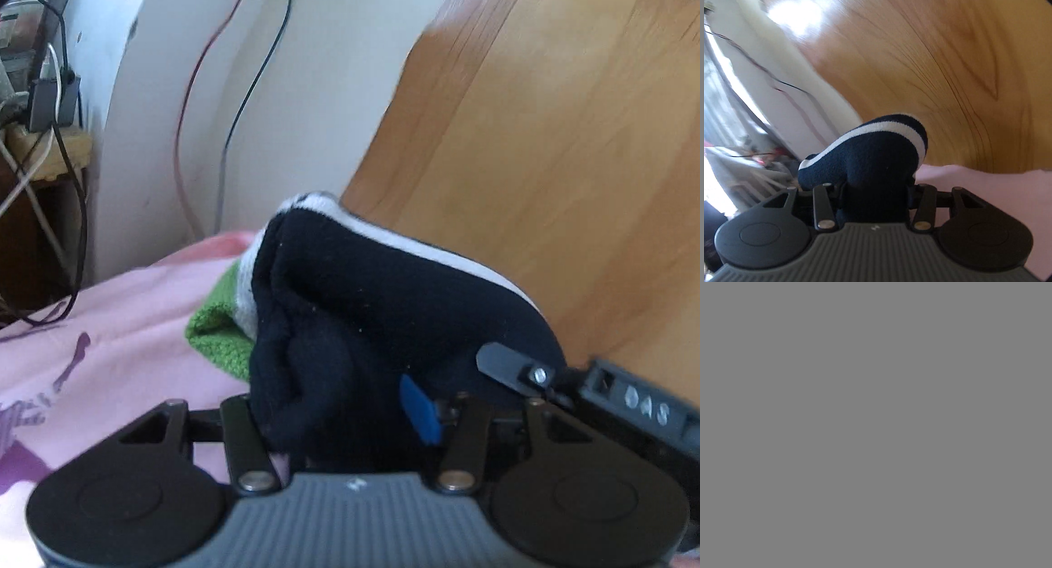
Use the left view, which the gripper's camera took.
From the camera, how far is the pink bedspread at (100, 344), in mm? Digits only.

157

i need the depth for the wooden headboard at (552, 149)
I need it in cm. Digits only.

21.3

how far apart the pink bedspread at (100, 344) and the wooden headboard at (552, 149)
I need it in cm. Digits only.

33.7

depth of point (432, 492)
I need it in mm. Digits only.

54

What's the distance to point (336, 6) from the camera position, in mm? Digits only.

259

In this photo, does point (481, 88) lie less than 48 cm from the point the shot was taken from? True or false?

True.

